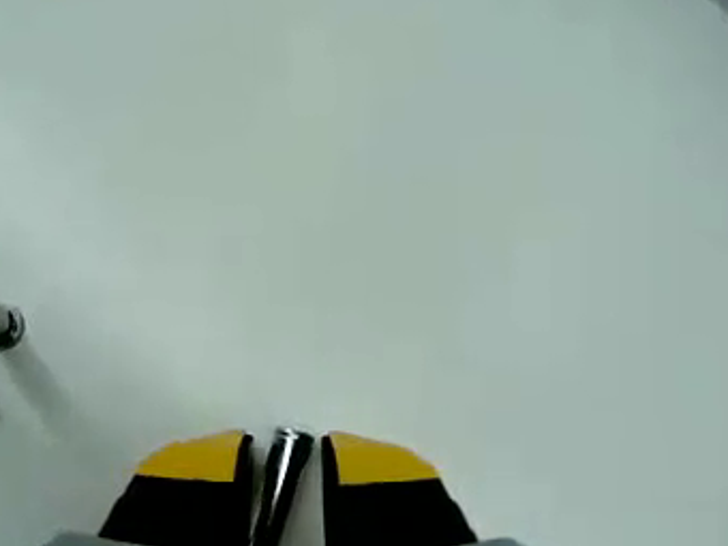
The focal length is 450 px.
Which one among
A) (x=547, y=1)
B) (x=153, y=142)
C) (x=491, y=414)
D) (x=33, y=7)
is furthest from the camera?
(x=547, y=1)

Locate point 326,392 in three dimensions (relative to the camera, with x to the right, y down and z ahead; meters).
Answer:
(-0.011, 0.037, 0.137)

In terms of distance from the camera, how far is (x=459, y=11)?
258mm

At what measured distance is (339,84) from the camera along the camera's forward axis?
0.20m

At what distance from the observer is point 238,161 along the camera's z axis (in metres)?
0.17

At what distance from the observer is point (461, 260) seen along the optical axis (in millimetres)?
168

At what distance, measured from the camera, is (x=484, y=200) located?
184 mm

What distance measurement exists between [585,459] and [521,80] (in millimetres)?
196

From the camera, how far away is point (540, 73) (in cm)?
23.8

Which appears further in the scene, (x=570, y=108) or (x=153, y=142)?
(x=570, y=108)

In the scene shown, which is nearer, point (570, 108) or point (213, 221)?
point (213, 221)

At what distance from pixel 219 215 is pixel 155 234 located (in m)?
0.03

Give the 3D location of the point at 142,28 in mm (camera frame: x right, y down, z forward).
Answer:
(-121, -136, 204)

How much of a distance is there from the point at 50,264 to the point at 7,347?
3.6cm

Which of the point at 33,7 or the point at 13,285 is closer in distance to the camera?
the point at 13,285

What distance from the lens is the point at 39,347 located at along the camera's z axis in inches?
4.84

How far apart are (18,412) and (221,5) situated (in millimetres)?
237

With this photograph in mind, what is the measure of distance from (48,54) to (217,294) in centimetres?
18.4

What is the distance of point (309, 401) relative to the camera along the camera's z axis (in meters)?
0.14

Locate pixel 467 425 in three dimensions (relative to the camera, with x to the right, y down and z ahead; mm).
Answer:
(35, 50, 140)

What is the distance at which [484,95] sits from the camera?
0.22m

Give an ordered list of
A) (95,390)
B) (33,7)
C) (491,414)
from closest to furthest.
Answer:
1. (95,390)
2. (491,414)
3. (33,7)

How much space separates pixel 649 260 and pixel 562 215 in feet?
0.18
